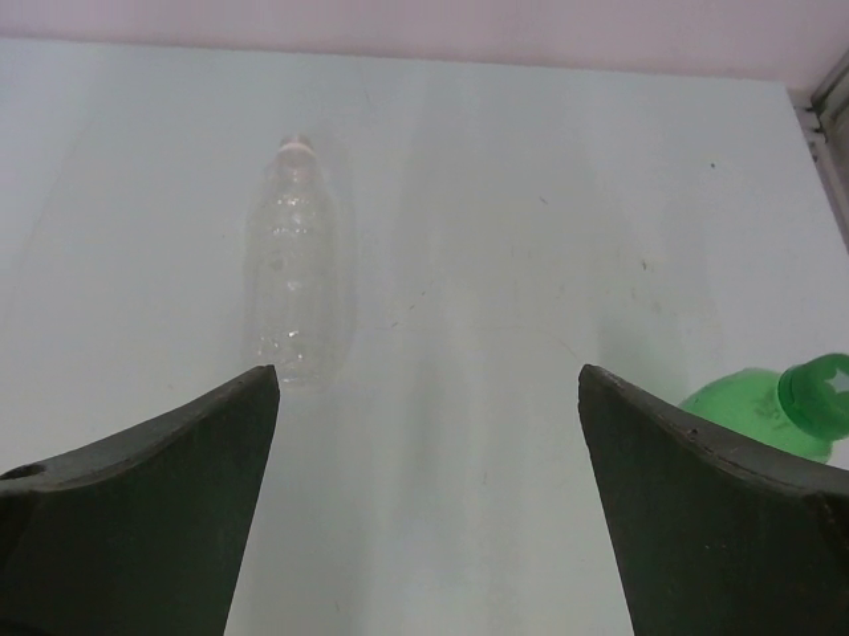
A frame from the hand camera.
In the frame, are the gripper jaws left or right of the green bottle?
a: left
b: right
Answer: a
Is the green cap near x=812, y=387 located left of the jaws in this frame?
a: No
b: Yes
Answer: a
